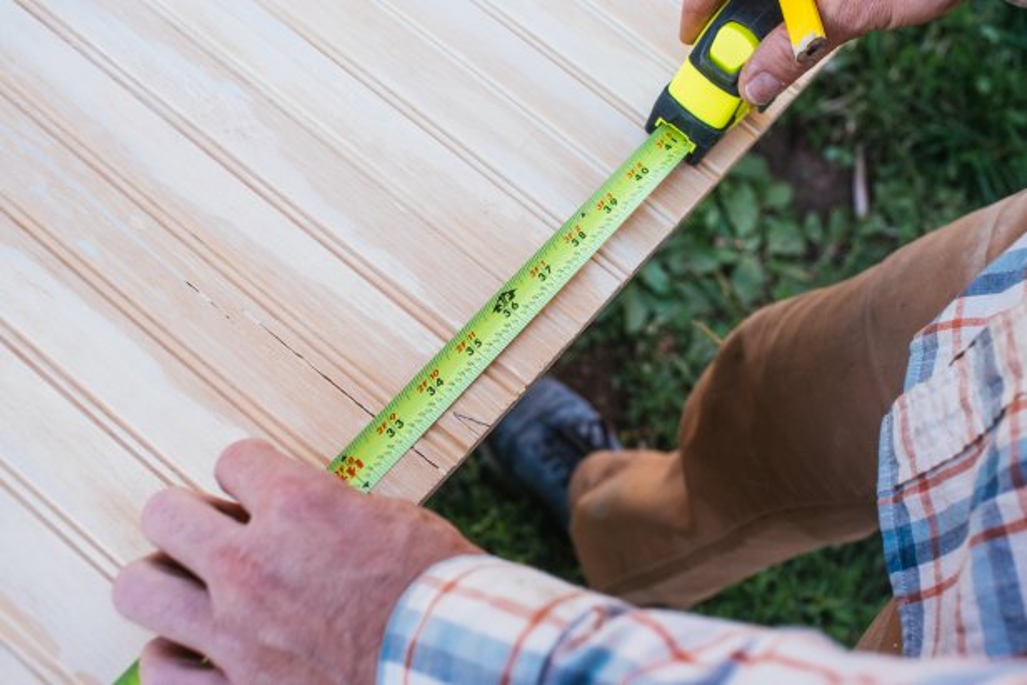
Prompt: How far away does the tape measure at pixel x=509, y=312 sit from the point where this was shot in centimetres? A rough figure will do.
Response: 75 centimeters

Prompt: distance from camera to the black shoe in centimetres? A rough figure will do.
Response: 123 centimeters

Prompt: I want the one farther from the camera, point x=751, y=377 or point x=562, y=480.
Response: Point x=562, y=480

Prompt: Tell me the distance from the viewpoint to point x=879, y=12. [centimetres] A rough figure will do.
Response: 76 centimeters

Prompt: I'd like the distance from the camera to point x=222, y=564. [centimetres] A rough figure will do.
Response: 65 centimeters

